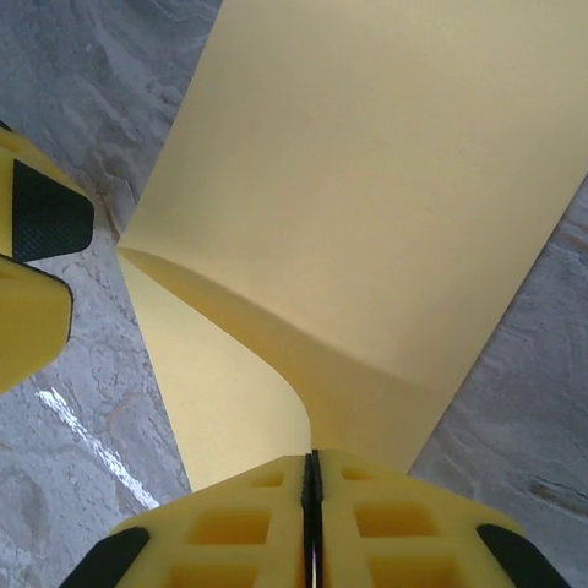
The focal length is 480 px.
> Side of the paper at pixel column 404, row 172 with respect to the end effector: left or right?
right
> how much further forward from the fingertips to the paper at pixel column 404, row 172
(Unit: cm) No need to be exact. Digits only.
4
